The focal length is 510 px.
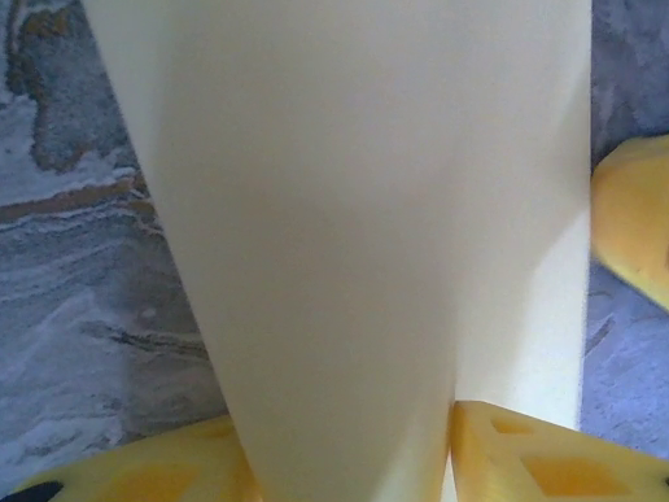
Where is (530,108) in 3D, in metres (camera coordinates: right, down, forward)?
(0.041, -0.030, 0.104)

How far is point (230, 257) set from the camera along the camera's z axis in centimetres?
7.8

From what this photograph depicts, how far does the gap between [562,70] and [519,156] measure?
0.022 m

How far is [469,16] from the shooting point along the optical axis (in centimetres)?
8.9

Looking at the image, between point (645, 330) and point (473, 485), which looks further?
point (645, 330)

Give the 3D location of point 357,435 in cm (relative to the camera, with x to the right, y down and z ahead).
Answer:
(0.4, 3.3, 9.1)

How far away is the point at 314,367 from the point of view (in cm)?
8.6

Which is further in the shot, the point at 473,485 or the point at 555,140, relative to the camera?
the point at 555,140

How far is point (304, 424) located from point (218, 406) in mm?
15

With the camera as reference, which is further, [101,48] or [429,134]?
[429,134]

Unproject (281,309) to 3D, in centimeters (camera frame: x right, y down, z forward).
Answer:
(-0.8, 0.9, 8.2)

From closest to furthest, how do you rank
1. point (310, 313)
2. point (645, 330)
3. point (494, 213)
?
1. point (310, 313)
2. point (494, 213)
3. point (645, 330)

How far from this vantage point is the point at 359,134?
82mm

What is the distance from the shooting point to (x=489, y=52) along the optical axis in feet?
0.307

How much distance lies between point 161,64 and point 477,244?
0.228ft

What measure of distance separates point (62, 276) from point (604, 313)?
0.146 m

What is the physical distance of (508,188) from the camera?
0.107 metres

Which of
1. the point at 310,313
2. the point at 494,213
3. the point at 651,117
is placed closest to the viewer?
the point at 310,313

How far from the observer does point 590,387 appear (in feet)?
0.527

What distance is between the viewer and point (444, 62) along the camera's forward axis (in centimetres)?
8.8

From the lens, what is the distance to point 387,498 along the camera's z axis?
96mm

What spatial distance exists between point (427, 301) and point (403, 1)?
2.11 inches

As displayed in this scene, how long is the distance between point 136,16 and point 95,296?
1.47 inches
